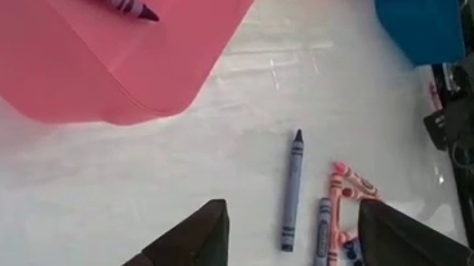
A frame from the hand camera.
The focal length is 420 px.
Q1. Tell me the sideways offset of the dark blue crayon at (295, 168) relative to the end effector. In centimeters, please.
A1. 1.9 centimeters right.

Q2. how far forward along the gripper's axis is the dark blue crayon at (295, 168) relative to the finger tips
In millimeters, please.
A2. 188 millimeters.

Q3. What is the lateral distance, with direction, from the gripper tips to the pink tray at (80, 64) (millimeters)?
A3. 58 millimeters left.

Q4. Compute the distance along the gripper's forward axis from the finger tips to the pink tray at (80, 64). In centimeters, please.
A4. 1.8 centimeters.

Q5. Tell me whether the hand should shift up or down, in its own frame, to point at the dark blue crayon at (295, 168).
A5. Down.

